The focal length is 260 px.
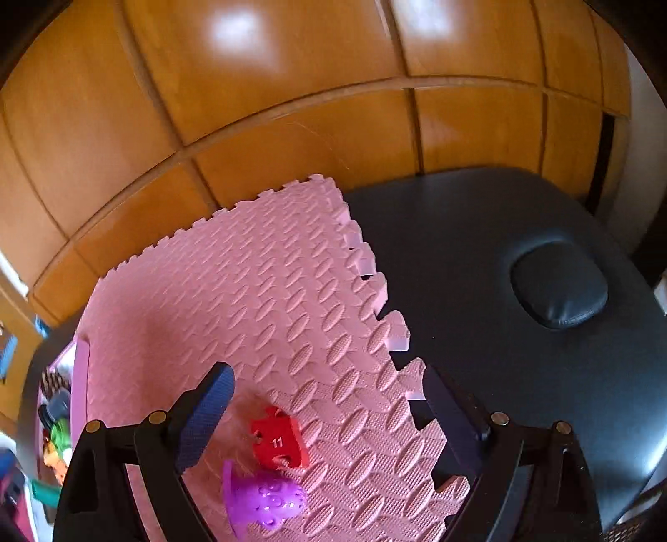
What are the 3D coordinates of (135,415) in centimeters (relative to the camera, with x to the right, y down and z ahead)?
(-20.6, 13.3, 19.3)

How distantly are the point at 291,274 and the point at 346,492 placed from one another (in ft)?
0.678

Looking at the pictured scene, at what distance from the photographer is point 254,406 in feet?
0.596

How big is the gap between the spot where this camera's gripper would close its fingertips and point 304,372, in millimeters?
71

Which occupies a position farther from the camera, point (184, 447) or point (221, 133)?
point (221, 133)

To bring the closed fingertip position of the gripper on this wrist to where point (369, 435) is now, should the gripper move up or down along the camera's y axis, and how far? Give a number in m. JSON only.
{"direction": "down", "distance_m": 0.059}

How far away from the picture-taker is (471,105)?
328 millimetres

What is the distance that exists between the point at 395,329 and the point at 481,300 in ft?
0.330

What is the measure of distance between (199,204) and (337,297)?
339 mm

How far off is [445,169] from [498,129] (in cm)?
16.7

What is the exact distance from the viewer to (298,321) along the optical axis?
0.223 m

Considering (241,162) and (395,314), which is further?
(241,162)

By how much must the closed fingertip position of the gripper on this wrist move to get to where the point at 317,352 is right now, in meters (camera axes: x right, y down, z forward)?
(-0.009, 0.013, 0.071)

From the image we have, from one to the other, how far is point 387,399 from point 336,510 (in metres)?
0.086

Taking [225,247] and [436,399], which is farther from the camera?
[225,247]

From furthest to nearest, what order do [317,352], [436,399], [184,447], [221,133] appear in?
1. [221,133]
2. [317,352]
3. [436,399]
4. [184,447]

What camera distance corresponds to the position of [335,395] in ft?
0.568

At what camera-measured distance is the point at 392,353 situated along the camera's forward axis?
19.0 centimetres

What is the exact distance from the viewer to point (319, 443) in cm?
15.2

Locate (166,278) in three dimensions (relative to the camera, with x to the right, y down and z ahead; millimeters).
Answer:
(-242, -19, 330)

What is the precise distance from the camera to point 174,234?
1.387ft

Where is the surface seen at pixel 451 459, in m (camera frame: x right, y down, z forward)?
(0.079, 0.108, 0.124)

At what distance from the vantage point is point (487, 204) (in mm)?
306

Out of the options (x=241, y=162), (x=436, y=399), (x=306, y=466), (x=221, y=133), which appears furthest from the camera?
(x=241, y=162)

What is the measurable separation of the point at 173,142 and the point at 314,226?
0.937 ft

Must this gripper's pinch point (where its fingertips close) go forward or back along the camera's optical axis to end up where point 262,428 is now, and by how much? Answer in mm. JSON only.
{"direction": "forward", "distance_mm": 23}

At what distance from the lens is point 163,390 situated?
20.7cm
